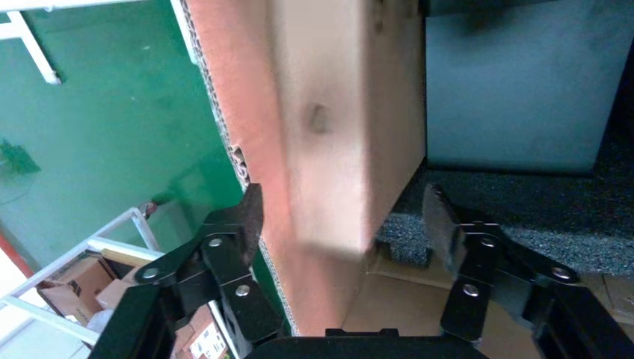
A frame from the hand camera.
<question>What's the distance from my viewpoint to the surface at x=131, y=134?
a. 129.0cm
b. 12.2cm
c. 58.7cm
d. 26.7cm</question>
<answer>a. 129.0cm</answer>
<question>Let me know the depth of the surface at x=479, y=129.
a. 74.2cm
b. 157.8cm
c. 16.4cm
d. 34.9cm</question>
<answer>d. 34.9cm</answer>
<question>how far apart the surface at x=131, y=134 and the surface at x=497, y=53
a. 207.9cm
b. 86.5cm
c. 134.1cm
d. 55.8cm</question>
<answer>c. 134.1cm</answer>
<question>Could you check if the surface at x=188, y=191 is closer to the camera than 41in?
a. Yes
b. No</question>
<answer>b. No</answer>
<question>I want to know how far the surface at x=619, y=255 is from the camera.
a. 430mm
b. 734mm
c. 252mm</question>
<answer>c. 252mm</answer>
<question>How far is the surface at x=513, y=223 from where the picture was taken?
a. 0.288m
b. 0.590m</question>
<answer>a. 0.288m</answer>
